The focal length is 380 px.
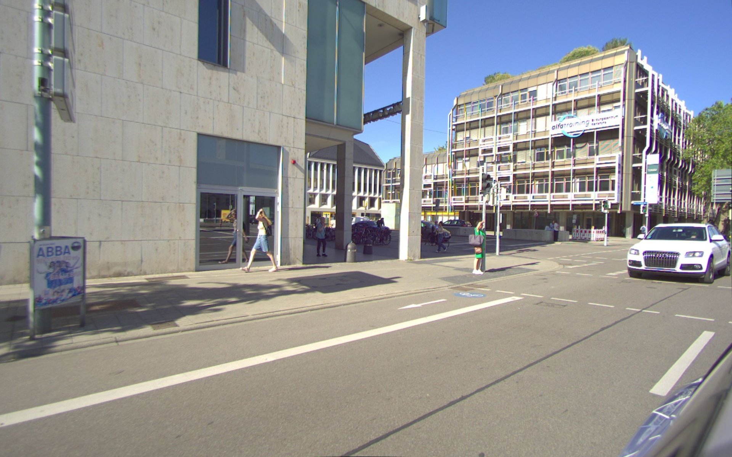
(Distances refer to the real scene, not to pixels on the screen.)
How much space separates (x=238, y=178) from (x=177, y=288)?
12.7 feet

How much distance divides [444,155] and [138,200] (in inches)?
2325

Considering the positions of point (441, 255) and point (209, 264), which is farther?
point (441, 255)

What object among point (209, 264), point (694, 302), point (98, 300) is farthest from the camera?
point (209, 264)

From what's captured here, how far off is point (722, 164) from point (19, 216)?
2164 inches

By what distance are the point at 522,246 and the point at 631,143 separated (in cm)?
2828

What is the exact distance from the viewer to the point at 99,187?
339 inches

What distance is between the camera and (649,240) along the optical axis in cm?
1123

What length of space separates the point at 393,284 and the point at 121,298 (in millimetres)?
5786

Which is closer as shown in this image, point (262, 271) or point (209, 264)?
point (262, 271)

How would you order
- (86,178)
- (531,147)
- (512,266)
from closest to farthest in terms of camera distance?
(86,178) → (512,266) → (531,147)

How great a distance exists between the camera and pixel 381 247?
71.2 feet

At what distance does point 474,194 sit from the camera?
55.7 meters

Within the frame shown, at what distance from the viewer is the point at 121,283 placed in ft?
26.5

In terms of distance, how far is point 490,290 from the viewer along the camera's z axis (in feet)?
30.0

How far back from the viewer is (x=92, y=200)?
8524 millimetres

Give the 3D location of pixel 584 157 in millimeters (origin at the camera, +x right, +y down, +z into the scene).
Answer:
(26765, -7647, 45297)

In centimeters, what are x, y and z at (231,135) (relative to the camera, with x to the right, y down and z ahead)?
(-362, -237, 1056)

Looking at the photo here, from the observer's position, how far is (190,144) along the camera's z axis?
9.83 metres

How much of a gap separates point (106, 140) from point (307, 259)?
698cm

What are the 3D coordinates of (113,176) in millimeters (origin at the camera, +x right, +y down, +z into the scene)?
(-5740, -1066, 8765)

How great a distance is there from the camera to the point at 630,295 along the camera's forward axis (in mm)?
8225
